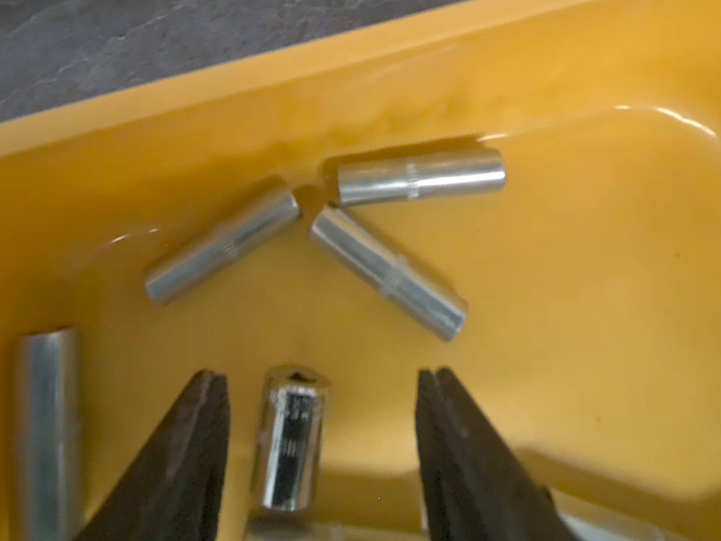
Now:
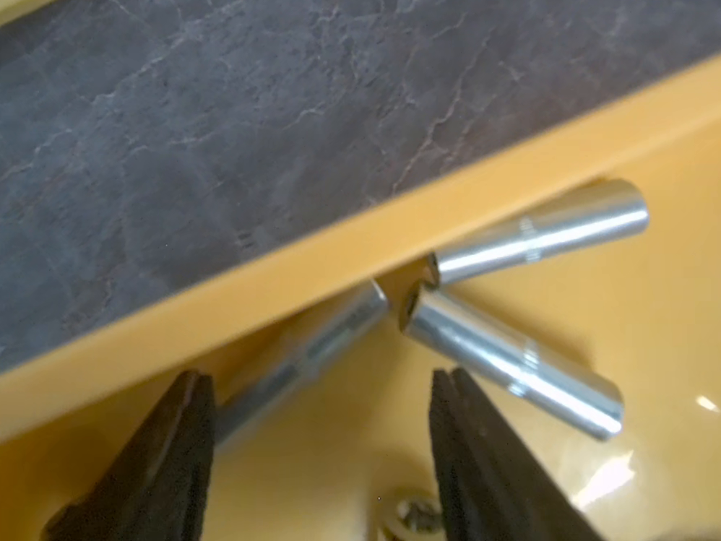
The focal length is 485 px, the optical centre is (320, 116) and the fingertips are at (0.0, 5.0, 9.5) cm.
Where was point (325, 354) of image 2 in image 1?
[247, 242]
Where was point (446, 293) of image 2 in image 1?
[344, 212]
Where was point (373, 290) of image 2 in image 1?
[288, 197]
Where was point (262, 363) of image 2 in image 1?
[198, 244]
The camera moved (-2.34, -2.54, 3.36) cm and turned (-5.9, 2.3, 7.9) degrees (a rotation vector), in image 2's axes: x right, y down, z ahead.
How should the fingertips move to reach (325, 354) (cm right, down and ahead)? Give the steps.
Same point in image 1: (247, 242)
Lens distortion: small
With the camera's turn undone = (247, 242) rotated by (5.9, -2.3, -7.9) degrees = (243, 201)
Shift in y = 201 - 354 = -153 px
Pixels from centre = 201 - 116 = 85 px
Depth = (focal length × move down - pixels from centre × move ahead) / shift = (485 × (-2.54) - 85 × 3.36) / (-153) = (-1231.9 - 285.6) / (-153) = -1517.5 / (-153) = 9.9 cm
Right of the camera ≈ 0.1 cm
Down from the camera ≈ 4.6 cm
Offset = (right, down, depth) - fingertips = (0.1, 4.6, 9.9) - (0.0, 5.0, 9.5) = (0.1, -0.4, 0.4) cm
Would closing now pinch that exact spot? maybe
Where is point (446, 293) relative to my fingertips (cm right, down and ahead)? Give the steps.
Same point in image 1: (344, 212)
Lens distortion: small
With the camera's turn undone = (344, 212) rotated by (5.9, -2.3, -7.9) degrees = (334, 158)
Shift in y = 158 - 293 = -135 px
Pixels from centre = 158 - 116 = 42 px
Depth = (focal length × move down - pixels from centre × move ahead) / shift = (485 × (-2.54) - 42 × 3.36) / (-135) = (-1231.9 - 141.12) / (-135) = -1373.02 / (-135) = 10.2 cm
Right of the camera ≈ 2.6 cm
Down from the camera ≈ 3.5 cm
Offset = (right, down, depth) - fingertips = (2.6, 3.5, 10.2) - (0.0, 5.0, 9.5) = (2.6, -1.5, 0.7) cm
Would closing now pinch that exact spot? maybe
